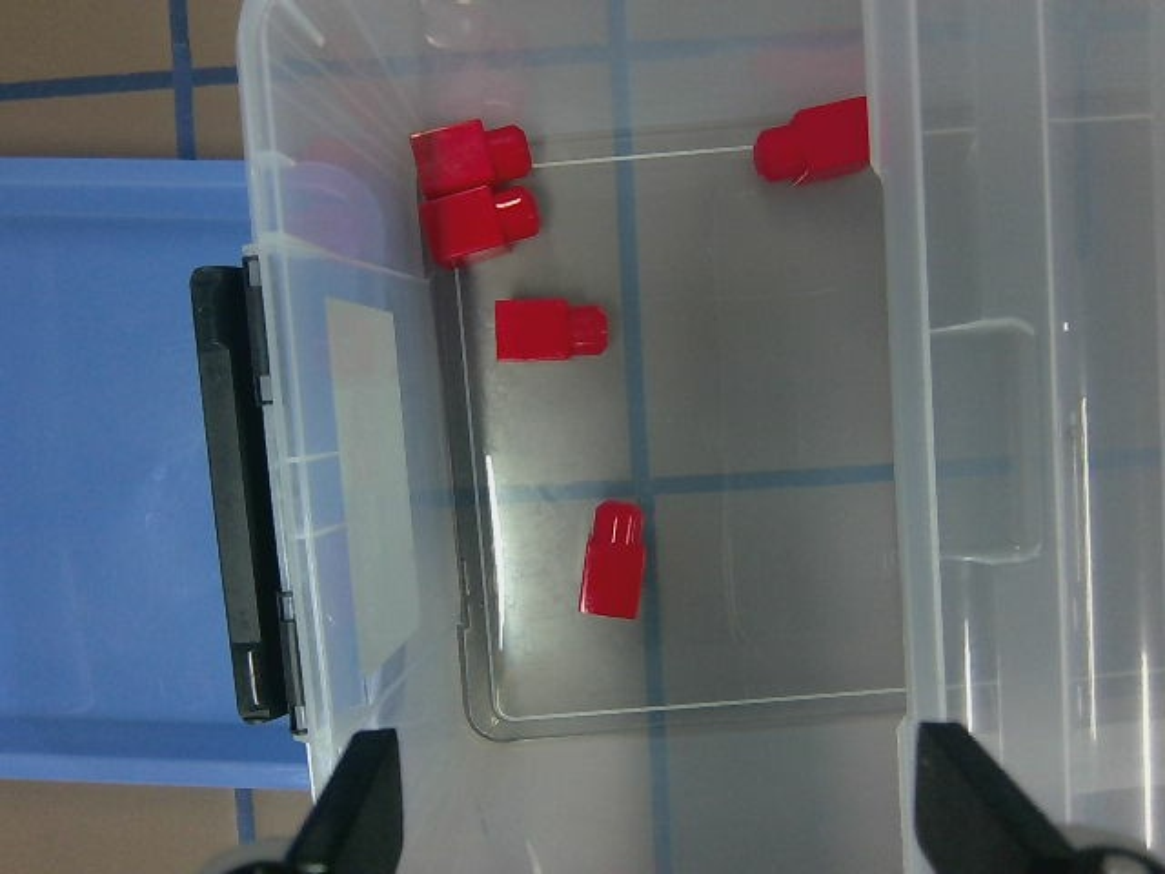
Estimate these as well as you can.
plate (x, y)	can't see any plate
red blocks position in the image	(612, 558)
